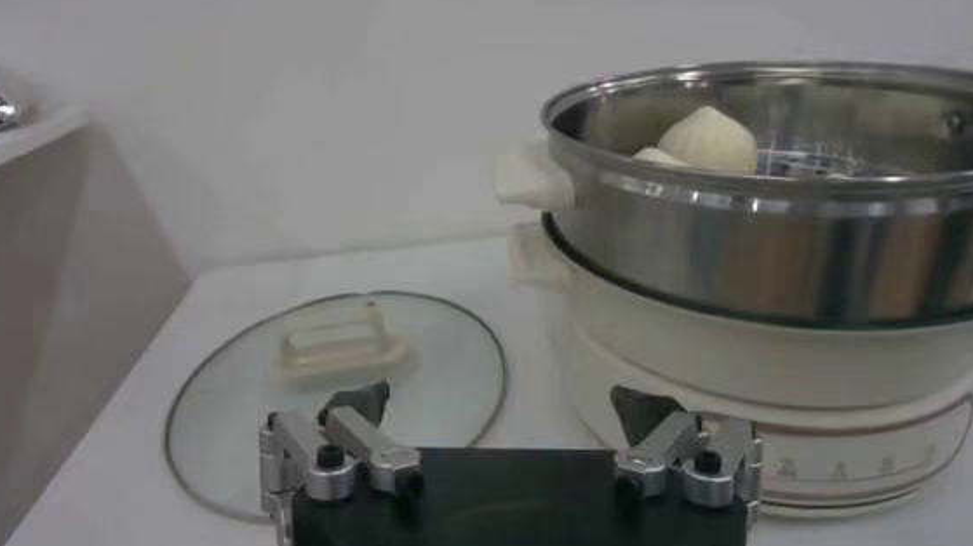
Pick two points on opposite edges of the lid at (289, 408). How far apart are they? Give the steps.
Actual size ~ 28.3 cm
Endpoints: (165, 454), (494, 335)
Apparent size = sqrt((494 - 165)**2 + (454 - 335)**2) = 350 px
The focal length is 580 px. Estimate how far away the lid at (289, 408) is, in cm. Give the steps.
Distance = focal length * actual size / apparent size = 580 * 28.3 / 350 = 46.9 cm
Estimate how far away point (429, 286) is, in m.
0.631
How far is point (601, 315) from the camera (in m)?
0.357
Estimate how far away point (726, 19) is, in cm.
62.7
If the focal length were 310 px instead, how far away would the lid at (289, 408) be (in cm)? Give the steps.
Distance = focal length * actual size / apparent size = 310 * 28.3 / 350 = 25.1 cm
